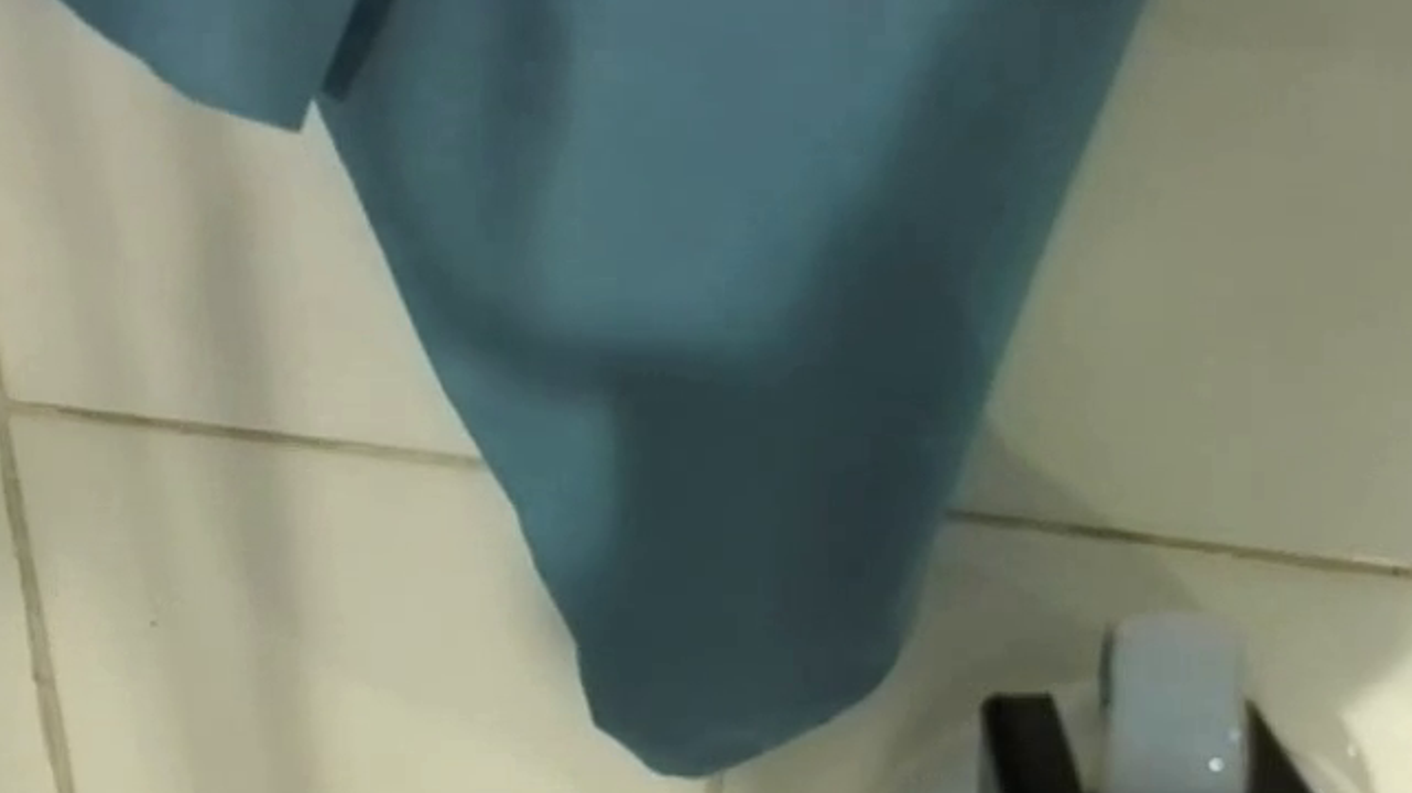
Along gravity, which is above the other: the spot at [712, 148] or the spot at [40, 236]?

The spot at [712, 148]

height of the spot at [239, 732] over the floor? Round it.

0 cm

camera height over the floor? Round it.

22 cm

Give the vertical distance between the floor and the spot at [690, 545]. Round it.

2 cm

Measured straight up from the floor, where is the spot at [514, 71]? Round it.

2 cm

